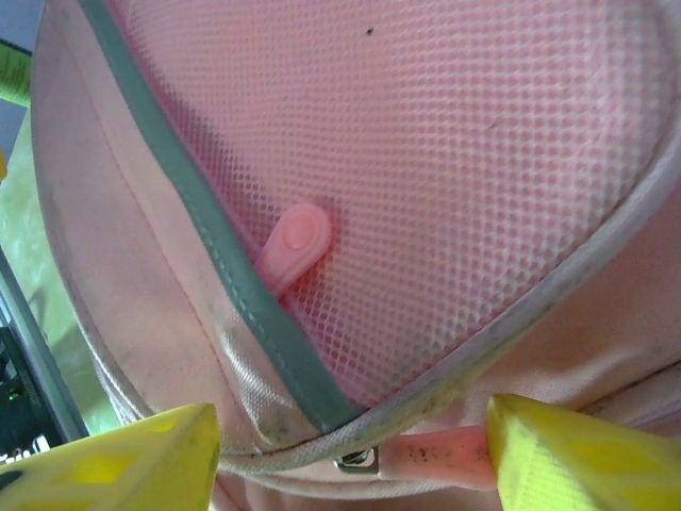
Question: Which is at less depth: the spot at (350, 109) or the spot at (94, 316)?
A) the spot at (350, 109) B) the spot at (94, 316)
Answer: A) the spot at (350, 109)

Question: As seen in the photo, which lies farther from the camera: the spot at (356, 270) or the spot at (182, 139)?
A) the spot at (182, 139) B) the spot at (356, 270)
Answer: A) the spot at (182, 139)

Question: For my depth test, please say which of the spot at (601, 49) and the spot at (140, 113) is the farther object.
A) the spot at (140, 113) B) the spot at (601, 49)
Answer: A) the spot at (140, 113)

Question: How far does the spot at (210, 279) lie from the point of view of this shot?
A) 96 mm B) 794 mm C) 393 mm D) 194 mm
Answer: A) 96 mm

